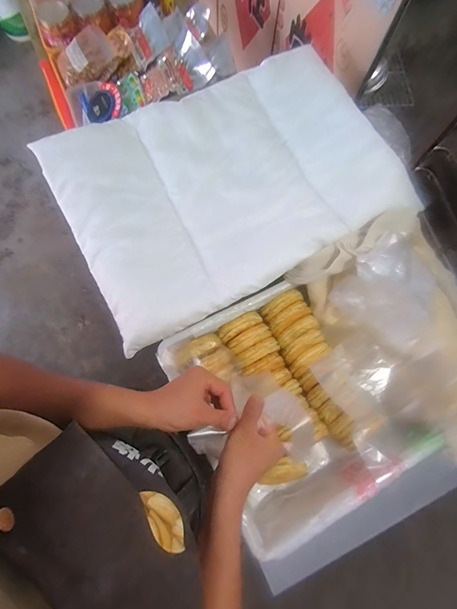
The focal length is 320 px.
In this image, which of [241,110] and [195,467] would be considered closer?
[195,467]

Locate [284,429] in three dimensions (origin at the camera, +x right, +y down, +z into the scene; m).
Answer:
(0.078, 0.174, 0.441)

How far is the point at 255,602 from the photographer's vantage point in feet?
4.487

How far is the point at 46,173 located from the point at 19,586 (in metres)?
0.702

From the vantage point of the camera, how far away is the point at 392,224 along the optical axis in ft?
2.001

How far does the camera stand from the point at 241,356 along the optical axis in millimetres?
652

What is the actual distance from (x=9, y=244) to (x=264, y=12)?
1582 millimetres

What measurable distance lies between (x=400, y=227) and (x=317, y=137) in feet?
0.921

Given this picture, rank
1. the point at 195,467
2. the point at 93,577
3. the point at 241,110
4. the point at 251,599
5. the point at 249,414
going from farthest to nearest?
1. the point at 251,599
2. the point at 241,110
3. the point at 195,467
4. the point at 249,414
5. the point at 93,577

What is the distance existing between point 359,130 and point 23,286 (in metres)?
1.670

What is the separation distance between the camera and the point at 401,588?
4.706 feet

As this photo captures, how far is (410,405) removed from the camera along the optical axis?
622mm

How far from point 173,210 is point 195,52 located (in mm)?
645

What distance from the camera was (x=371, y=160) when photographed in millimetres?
686

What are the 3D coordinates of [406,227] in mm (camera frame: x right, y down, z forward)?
(348, -151, 620)

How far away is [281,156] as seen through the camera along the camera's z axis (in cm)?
70.4

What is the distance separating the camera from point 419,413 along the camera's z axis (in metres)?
0.610

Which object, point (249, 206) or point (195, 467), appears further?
point (249, 206)

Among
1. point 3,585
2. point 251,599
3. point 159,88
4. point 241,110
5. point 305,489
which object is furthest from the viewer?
point 251,599

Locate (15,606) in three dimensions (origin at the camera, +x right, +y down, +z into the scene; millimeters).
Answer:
(-122, 172, 181)

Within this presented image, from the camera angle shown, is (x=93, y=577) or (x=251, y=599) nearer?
(x=93, y=577)

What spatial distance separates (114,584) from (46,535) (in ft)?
0.228

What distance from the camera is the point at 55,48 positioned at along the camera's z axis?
102.1 centimetres
